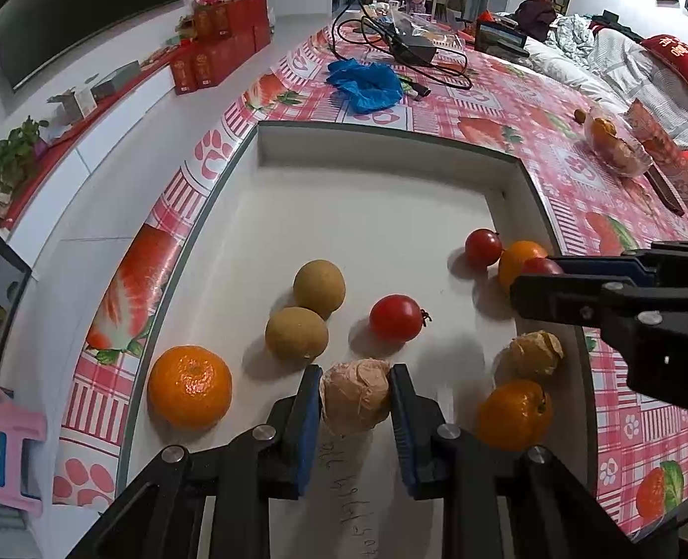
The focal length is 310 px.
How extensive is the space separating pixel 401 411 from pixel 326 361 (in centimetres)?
6.3

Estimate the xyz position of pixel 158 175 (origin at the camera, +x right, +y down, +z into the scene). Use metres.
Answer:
(-0.792, -0.456, 1.081)

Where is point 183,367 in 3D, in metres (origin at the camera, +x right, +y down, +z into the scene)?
(-0.066, 0.035, 0.109)

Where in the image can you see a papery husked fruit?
(355, 395)

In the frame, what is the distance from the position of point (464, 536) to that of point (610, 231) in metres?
0.31

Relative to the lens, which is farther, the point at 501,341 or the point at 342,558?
the point at 501,341

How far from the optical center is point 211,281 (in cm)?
16.6

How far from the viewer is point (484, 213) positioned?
0.674 feet

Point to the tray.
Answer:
(362, 156)

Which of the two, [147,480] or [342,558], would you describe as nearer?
[147,480]

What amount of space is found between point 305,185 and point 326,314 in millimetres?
110

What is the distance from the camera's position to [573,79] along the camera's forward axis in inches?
41.78

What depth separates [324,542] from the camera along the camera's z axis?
96mm

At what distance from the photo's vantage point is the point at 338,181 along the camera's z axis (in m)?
0.22

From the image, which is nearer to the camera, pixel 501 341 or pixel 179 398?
pixel 179 398

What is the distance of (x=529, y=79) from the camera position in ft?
1.46

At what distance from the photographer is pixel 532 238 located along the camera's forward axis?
0.18 meters

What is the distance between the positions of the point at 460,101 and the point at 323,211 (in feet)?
0.88

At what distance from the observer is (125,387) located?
0.12m
